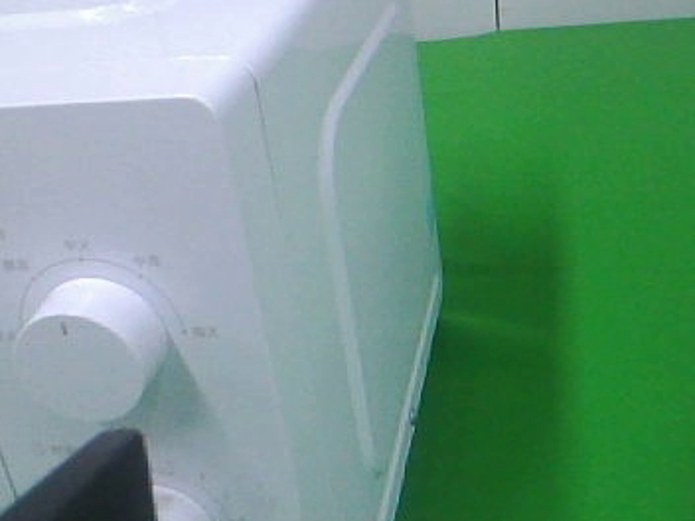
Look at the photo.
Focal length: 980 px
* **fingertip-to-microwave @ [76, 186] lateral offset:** Left by 8.4 centimetres.
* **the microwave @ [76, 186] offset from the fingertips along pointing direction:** 14.4 centimetres.
